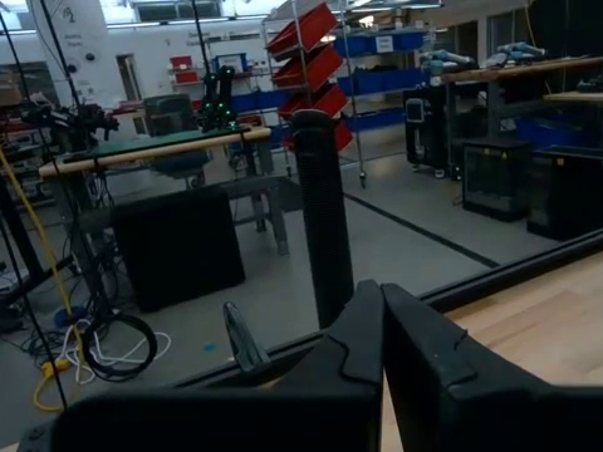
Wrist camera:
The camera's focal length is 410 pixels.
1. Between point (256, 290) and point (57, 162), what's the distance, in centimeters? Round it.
120 cm
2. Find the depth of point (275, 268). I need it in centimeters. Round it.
254 cm
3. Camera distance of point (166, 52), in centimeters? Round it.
435 cm
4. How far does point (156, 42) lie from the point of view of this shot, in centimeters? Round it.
430 cm
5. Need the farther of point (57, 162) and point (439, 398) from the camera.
point (57, 162)
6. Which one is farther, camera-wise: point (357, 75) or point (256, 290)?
point (357, 75)
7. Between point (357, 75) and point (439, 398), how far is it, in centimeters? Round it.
475 cm
